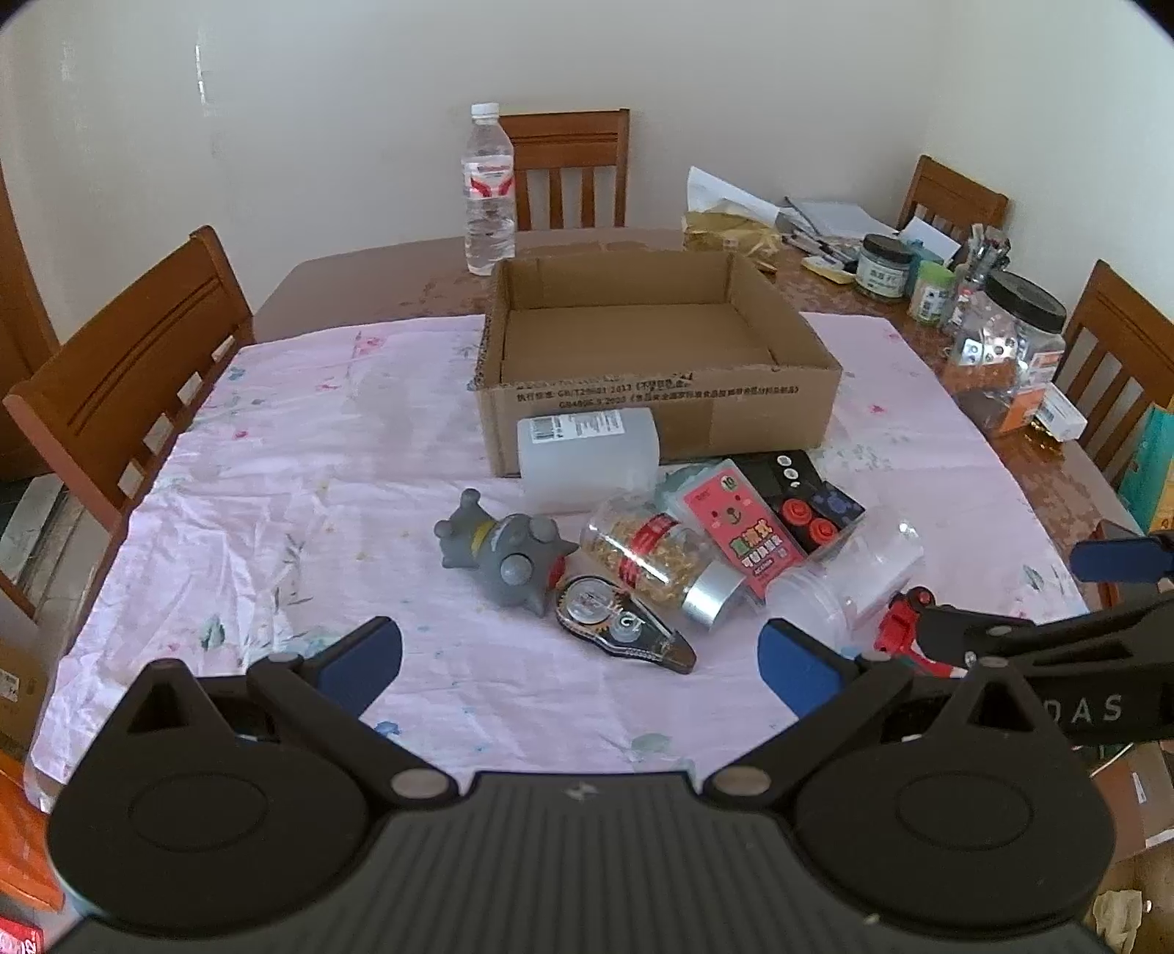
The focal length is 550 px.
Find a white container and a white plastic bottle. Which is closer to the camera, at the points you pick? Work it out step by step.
White container: pixel (577, 461), depth ≈ 32.4 cm
White plastic bottle: pixel (491, 216), depth ≈ 59.3 cm
Comparison: 32.4 < 59.3
Closer to the camera: white container
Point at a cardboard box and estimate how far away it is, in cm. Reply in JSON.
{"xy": [687, 336], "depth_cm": 50.6}
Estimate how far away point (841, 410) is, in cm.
44.1
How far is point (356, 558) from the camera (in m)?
0.332
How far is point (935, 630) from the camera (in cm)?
14.4
